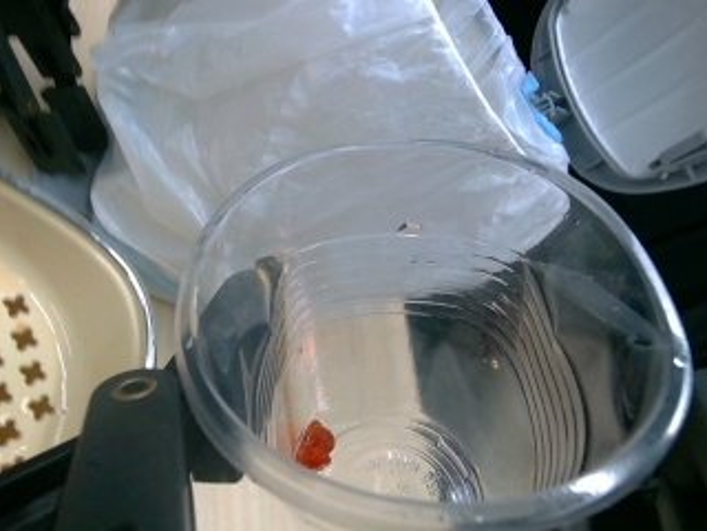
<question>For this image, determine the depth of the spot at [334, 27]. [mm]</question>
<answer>166 millimetres.</answer>
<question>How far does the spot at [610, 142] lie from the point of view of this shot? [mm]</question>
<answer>305 millimetres.</answer>
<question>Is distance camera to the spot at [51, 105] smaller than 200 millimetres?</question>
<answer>No.</answer>
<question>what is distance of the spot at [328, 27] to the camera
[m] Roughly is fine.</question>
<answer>0.17 metres.</answer>
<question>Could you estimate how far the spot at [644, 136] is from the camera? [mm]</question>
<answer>290 millimetres.</answer>
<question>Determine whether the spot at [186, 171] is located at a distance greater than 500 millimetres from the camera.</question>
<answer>No.</answer>
